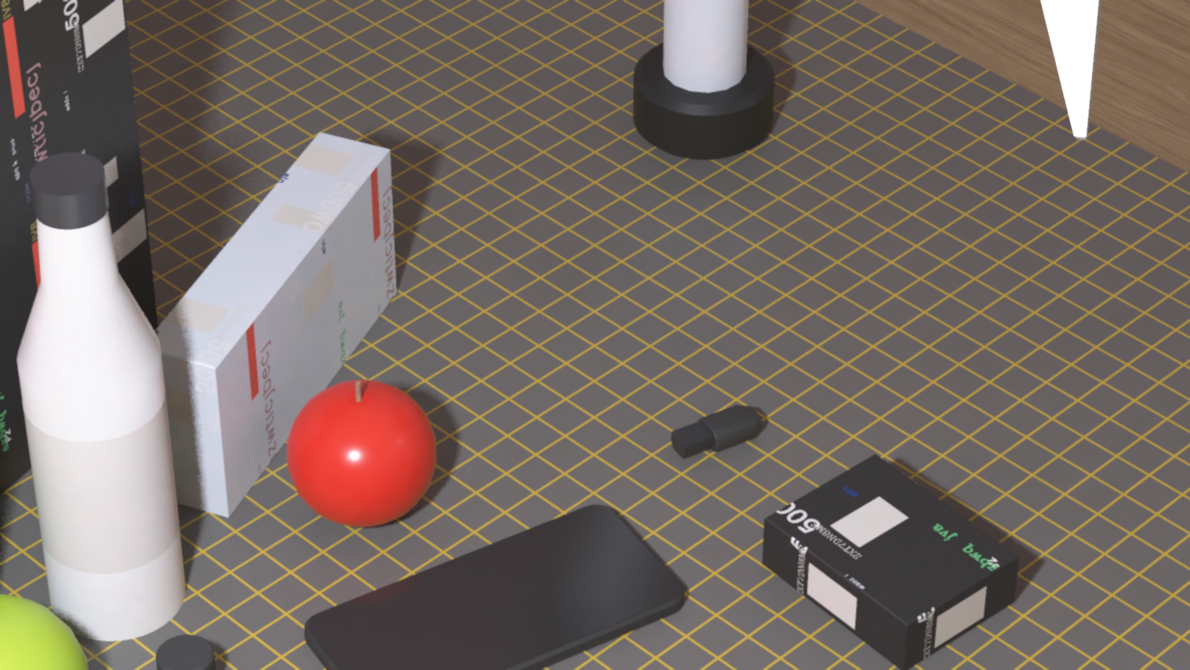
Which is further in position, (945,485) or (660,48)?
(660,48)

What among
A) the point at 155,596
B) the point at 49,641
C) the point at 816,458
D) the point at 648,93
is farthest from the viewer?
the point at 648,93

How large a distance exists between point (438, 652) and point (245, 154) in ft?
1.319

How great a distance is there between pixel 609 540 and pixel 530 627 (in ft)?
0.220

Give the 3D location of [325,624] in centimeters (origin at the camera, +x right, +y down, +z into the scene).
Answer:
(-11.8, 12.7, 144.4)

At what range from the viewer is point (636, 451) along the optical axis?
1548 millimetres

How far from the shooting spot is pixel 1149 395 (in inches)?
62.23

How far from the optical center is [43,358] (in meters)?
1.360

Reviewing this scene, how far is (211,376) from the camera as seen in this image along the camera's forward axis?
1459 millimetres

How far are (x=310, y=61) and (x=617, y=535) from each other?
430 mm

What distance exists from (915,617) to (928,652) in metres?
0.027

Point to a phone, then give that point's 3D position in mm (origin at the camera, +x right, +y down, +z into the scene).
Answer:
(506, 602), at (-39, 118, 1455)

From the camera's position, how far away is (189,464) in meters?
1.499

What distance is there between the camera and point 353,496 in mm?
1469

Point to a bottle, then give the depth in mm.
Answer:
[97,420], 1369 mm

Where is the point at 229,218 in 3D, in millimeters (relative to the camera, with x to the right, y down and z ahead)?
(-188, -60, 1691)

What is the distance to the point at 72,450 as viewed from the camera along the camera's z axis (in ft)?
4.524

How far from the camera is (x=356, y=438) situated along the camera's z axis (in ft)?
4.809

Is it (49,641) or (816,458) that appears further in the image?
(816,458)
